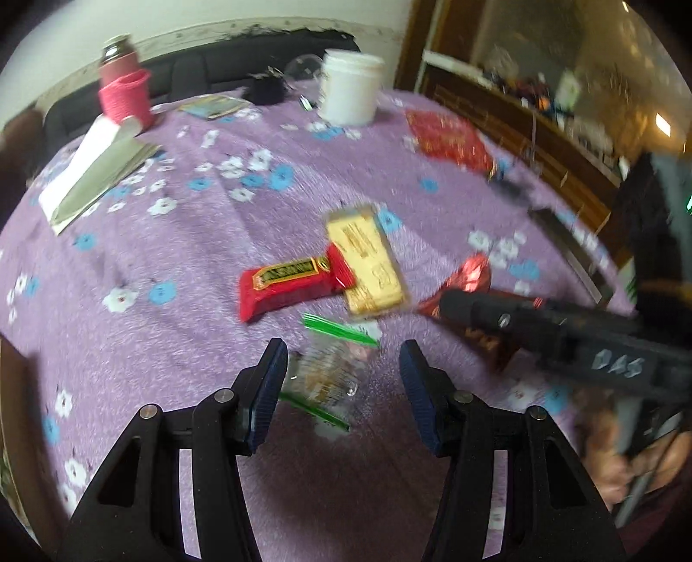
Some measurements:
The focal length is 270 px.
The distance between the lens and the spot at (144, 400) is 4.0 in.
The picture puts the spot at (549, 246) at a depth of 9.3 in.
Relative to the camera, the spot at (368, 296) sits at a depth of 6.0 in.
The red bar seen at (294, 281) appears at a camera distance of 5.7 in.
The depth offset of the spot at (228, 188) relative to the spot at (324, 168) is -1.5 in.
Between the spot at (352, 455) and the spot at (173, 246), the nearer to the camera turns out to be the spot at (352, 455).
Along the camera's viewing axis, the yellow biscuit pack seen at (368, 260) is 6.4 in out.
